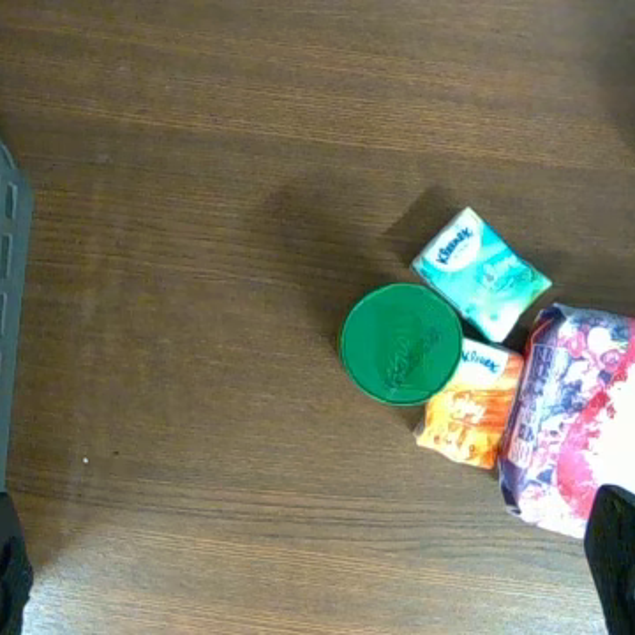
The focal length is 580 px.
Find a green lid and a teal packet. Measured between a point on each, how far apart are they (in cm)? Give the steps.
Green lid: at (403, 336), depth ~ 31.0 cm
Teal packet: at (470, 265), depth ~ 36.0 cm
Offset across the image ~ 6.6 cm
Depth offset = 36.0 - 31.0 = 5.0 cm
Total distance = sqrt(offset across the image**2 + depth offset**2) = sqrt(6.6**2 + 5.0**2) = 8.3 cm
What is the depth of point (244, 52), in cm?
40.0
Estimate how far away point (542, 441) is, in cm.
32.5
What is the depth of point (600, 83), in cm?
39.1
